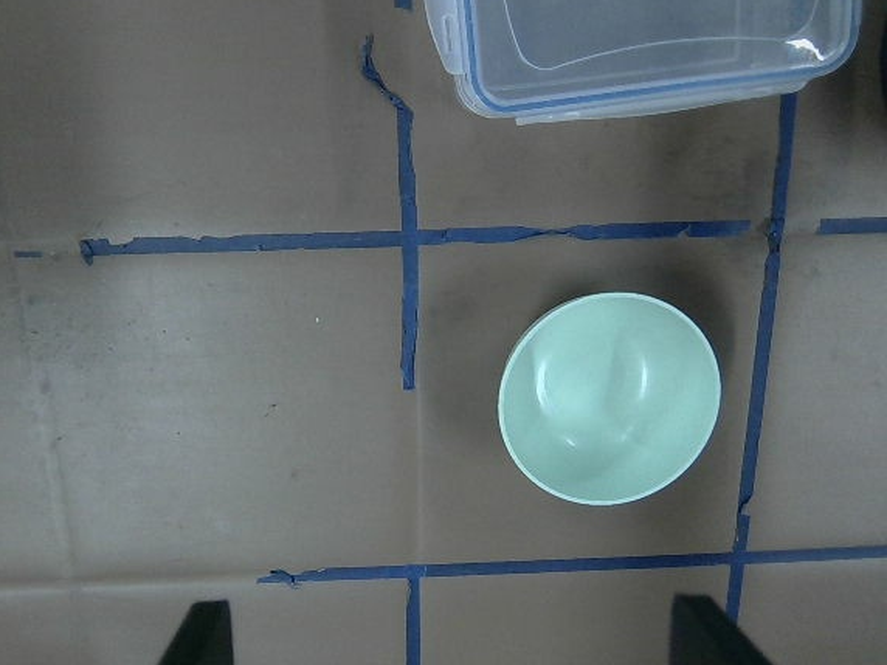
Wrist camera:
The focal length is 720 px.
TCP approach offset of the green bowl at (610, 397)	0.327 meters
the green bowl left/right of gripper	right
